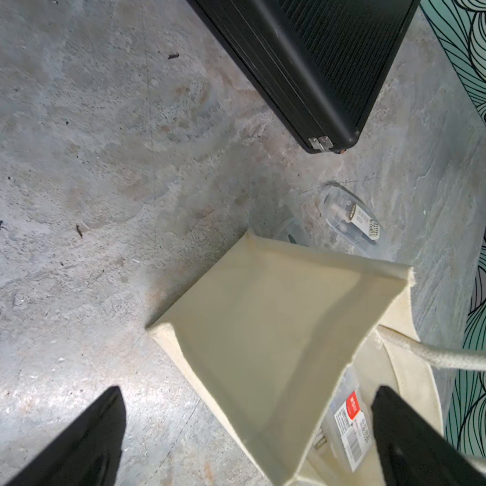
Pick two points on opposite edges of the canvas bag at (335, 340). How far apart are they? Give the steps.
Physical size ≈ 12.5 cm
Endpoints: (229, 433), (412, 274)
Size in the image = sqrt((412 - 229)^2 + (433 - 274)^2) = 242 px
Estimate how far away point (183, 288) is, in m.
0.254
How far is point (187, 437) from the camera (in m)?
0.269
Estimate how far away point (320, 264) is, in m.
0.201
